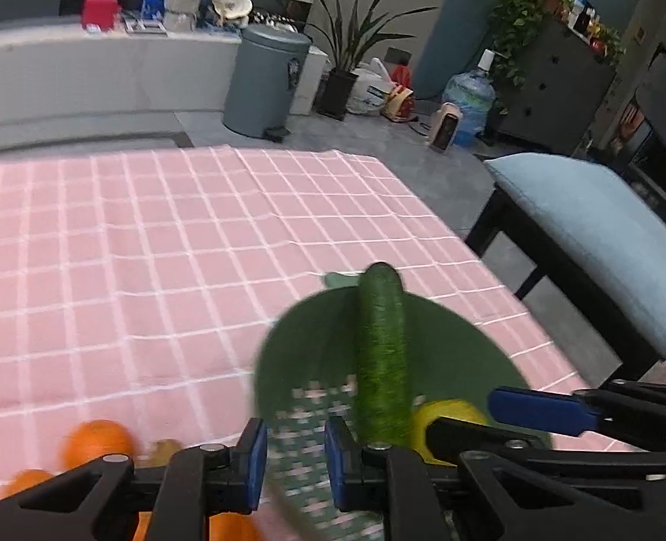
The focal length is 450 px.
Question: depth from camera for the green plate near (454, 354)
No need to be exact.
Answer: 31 centimetres

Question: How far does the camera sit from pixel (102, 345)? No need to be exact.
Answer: 28 centimetres

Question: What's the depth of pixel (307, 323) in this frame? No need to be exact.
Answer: 27 centimetres

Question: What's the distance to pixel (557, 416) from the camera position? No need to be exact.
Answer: 18 centimetres

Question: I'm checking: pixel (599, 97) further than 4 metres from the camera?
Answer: no

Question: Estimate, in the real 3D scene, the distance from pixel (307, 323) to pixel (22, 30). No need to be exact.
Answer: 175 centimetres

